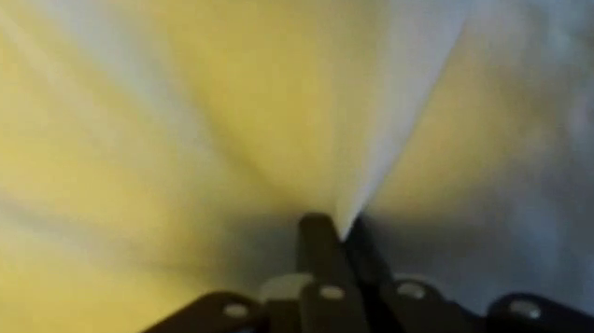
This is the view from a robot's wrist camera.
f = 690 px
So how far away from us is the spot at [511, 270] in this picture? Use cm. 16.6 centimeters
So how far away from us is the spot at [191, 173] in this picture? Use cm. 16.6 centimeters
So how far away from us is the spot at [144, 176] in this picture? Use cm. 16.6 centimeters
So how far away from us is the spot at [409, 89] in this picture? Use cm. 16.1 centimeters
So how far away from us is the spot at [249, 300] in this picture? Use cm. 12.2 centimeters
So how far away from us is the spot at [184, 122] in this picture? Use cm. 16.5 centimeters
